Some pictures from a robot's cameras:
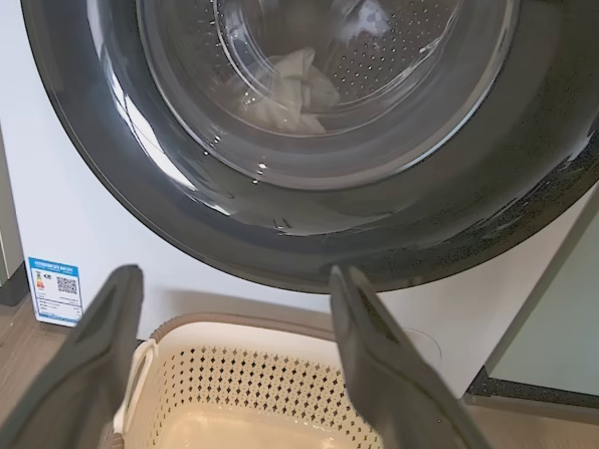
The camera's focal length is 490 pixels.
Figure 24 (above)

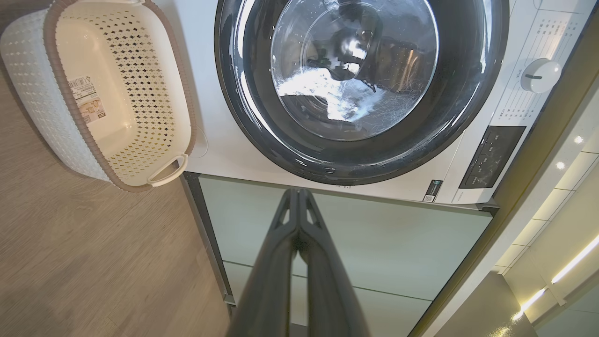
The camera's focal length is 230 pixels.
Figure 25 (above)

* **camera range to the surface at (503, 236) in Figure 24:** 45.5 cm
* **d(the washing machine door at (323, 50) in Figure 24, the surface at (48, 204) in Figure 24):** 34.1 cm
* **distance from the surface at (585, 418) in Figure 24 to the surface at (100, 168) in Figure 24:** 72.9 cm
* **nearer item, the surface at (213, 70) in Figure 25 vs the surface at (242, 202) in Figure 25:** the surface at (213, 70) in Figure 25
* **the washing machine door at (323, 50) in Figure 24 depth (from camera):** 43.7 cm
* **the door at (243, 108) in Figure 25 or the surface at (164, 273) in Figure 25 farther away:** the surface at (164, 273) in Figure 25
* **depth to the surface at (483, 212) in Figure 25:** 54.0 cm
